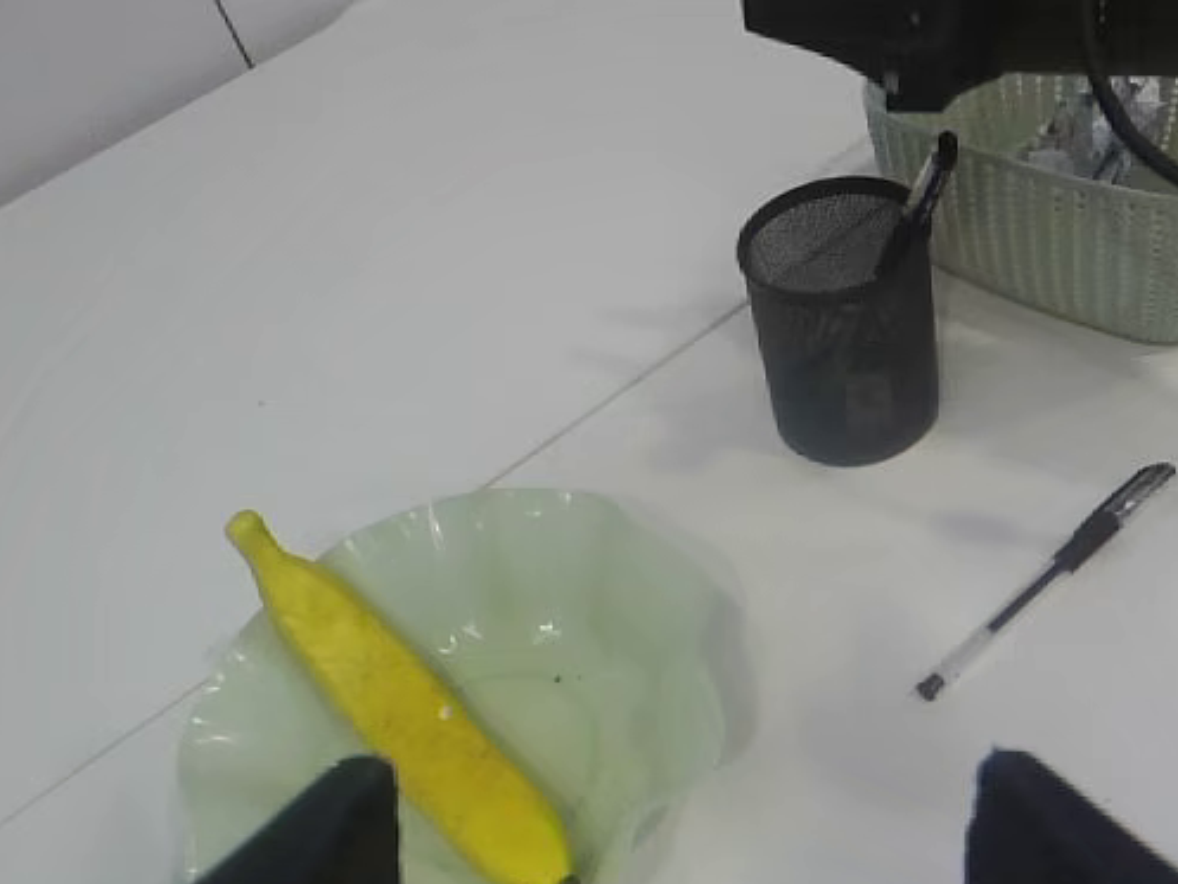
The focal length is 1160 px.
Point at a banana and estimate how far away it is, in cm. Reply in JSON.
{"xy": [491, 811], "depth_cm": 43.2}
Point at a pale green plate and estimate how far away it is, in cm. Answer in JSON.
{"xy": [565, 617], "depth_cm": 51.5}
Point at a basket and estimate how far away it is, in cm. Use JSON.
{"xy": [1148, 261], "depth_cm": 51.9}
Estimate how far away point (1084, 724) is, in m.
0.444
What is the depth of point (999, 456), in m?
0.540
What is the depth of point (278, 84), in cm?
95.4
